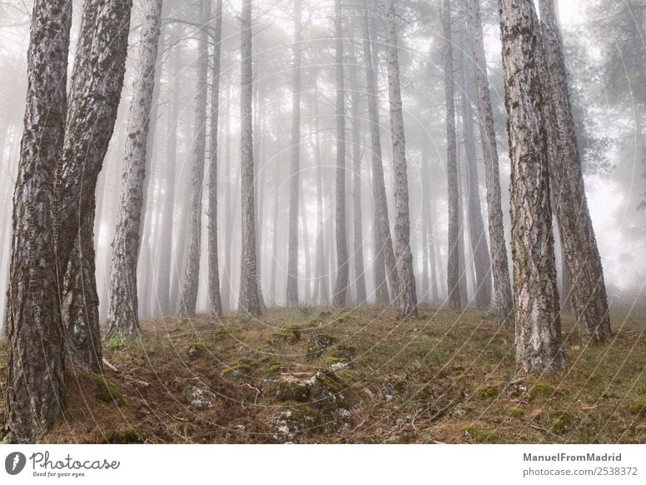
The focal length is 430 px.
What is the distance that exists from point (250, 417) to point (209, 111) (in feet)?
43.2

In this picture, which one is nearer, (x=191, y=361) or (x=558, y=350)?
(x=558, y=350)

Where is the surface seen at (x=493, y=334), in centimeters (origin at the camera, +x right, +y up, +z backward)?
(370, -200, -927)

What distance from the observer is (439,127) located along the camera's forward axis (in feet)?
99.6

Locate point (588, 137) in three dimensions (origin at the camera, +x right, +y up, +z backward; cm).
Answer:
(1245, 494, -2005)

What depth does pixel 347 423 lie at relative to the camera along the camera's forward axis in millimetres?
5239

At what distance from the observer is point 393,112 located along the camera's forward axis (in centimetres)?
1263

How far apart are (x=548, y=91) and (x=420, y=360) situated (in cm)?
577

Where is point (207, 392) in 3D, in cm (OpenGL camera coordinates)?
(-154, -199, -566)

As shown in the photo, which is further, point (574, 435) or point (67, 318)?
point (67, 318)

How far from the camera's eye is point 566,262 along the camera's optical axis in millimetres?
8269

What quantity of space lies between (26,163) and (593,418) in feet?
20.8

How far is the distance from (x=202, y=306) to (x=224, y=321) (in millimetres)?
46040

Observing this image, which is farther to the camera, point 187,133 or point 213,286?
point 187,133

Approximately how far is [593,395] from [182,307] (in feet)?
36.8

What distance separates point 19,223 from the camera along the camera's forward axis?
4.03 m

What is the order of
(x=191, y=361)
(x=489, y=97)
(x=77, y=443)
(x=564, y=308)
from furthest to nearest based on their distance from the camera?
(x=564, y=308)
(x=489, y=97)
(x=191, y=361)
(x=77, y=443)

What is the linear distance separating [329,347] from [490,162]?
7.73 meters

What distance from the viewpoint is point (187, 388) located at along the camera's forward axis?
18.5ft

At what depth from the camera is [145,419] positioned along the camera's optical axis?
464 centimetres

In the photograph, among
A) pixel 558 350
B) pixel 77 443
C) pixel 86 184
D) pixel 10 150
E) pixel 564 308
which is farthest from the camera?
pixel 10 150

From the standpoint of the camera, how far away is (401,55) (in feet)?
80.7

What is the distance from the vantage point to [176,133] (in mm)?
24482
